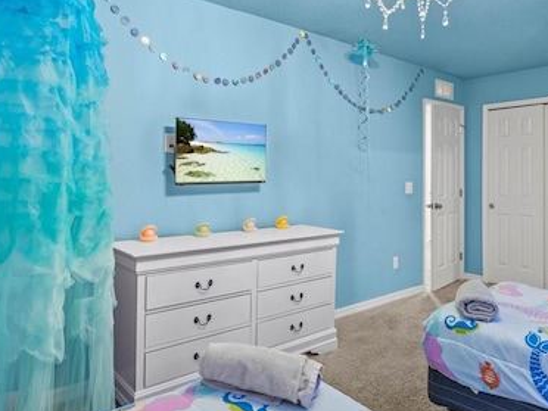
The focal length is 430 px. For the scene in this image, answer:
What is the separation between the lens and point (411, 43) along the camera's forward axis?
3.81m

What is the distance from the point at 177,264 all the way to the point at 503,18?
3.00 metres

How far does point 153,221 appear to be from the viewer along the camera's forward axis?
9.25 feet

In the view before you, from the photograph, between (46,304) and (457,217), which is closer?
(46,304)

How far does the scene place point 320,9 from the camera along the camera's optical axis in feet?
10.1

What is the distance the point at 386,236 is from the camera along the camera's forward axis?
4.28m

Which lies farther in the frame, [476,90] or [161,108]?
[476,90]

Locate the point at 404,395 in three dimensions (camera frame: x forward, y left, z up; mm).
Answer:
(2542, -767, -1107)

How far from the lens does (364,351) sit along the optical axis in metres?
3.17

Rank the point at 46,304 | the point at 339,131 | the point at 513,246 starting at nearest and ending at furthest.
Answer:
the point at 46,304 → the point at 339,131 → the point at 513,246

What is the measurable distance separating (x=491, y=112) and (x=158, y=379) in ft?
15.0

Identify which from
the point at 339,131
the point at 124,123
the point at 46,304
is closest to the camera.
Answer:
the point at 46,304

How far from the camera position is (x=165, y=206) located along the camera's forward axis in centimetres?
287

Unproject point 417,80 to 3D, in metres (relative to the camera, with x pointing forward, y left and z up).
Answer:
(4.49, -1.55, 1.36)

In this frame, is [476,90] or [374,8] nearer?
[374,8]

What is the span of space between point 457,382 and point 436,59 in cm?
336

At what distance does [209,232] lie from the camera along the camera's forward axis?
9.72 ft

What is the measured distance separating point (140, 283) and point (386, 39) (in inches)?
116

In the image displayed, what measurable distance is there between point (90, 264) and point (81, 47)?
34.0 inches

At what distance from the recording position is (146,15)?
107 inches

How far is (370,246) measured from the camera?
13.6 feet

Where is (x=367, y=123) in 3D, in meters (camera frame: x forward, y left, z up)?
(4.06, -0.91, 0.80)

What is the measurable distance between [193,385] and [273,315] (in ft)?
4.73
